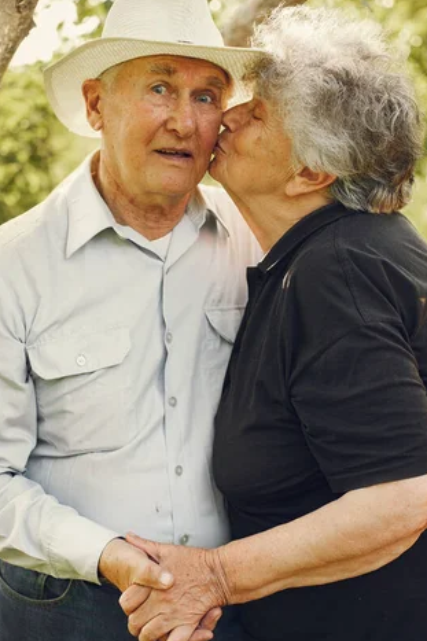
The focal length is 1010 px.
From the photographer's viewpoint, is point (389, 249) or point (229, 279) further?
point (229, 279)

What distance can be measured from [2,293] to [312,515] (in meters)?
0.90

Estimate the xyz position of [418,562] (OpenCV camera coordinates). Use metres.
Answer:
(0.45, 0.53, 2.20)

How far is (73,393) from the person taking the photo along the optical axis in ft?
7.98

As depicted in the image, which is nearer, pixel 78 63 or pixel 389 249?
pixel 389 249

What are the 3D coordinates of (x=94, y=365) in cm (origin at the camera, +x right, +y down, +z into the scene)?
(-29, 11, 243)

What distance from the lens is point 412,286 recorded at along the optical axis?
84.2 inches

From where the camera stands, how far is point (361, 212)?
231 centimetres

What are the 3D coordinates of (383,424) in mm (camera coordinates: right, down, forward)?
(341, 209, 2024)

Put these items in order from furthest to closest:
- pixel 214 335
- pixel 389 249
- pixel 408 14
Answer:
pixel 408 14
pixel 214 335
pixel 389 249

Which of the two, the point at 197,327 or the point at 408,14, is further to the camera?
the point at 408,14

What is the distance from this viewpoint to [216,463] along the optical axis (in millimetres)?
2366

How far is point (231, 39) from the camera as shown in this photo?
13.4 ft

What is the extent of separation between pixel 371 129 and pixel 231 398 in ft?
2.30

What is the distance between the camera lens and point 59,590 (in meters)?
2.45

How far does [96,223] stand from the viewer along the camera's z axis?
8.34ft

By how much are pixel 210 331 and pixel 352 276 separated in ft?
1.90

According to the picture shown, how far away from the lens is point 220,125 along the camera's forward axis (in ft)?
8.54

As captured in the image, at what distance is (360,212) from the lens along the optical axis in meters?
2.31

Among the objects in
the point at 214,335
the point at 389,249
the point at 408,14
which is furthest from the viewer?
the point at 408,14

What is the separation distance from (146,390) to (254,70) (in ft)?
2.76

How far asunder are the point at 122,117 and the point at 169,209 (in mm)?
264

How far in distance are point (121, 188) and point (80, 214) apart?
14cm
